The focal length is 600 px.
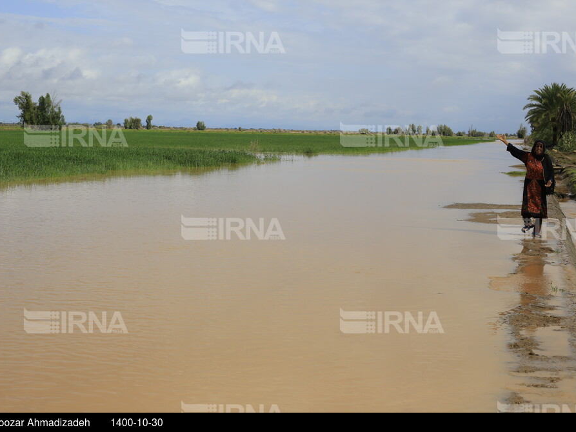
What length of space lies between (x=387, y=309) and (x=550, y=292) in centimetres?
211

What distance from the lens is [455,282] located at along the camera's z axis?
7.95 meters

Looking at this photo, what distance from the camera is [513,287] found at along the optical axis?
7558 mm

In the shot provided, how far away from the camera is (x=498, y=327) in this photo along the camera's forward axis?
602 centimetres

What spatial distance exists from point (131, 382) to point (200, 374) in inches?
21.2

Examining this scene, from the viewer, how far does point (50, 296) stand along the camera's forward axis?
715cm

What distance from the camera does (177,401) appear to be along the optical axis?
4.37m

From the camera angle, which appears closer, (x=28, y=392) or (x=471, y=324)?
(x=28, y=392)

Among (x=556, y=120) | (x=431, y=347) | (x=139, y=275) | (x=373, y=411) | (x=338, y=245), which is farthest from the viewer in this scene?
(x=556, y=120)

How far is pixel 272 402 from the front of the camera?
4359mm

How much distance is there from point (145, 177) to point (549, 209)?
51.3ft

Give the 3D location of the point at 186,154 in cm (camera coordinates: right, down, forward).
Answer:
(-553, -337, 3276)

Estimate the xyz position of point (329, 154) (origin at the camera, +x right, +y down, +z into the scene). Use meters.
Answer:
(3.47, -5.10, 49.78)

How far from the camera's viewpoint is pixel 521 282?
7837mm

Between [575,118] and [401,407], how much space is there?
172ft

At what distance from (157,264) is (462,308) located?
444 centimetres

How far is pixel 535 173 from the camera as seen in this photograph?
10.3 m

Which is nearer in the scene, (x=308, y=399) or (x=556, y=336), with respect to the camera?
(x=308, y=399)

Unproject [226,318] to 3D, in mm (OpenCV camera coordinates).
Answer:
(-662, 1093, 6412)

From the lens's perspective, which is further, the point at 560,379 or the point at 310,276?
the point at 310,276

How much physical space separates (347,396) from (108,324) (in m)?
2.82

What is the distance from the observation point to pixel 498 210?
15.2m

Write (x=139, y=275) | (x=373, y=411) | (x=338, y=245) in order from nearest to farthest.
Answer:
(x=373, y=411) → (x=139, y=275) → (x=338, y=245)
